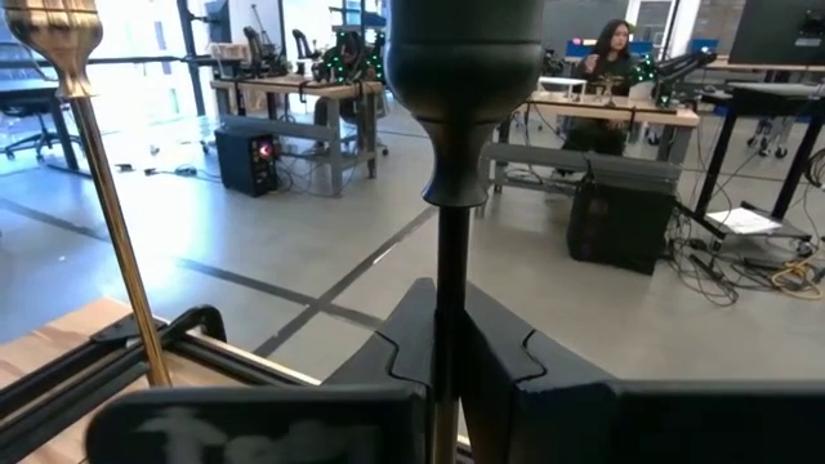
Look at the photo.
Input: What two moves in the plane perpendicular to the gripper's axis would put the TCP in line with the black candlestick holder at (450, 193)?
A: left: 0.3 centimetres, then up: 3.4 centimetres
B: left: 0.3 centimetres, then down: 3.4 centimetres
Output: A
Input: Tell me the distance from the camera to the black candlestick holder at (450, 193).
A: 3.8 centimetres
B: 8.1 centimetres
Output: B
